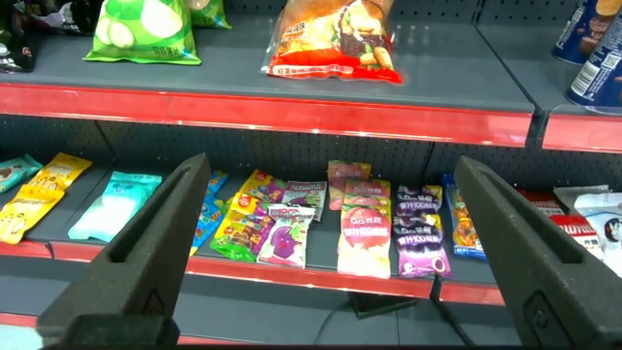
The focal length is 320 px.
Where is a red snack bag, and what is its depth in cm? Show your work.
Position in the image: (331, 40)
Opposite edges: (273, 41), (390, 41)
Span in the image = 390 - 273 = 117 px
True span ≈ 15.5 cm
Depth = focal length · true span / span in the image = 320 · 15.5 / 117 = 42.4 cm
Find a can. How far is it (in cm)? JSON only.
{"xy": [593, 17], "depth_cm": 43.6}
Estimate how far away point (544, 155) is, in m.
0.767
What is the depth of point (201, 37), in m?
0.529
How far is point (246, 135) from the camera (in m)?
0.826
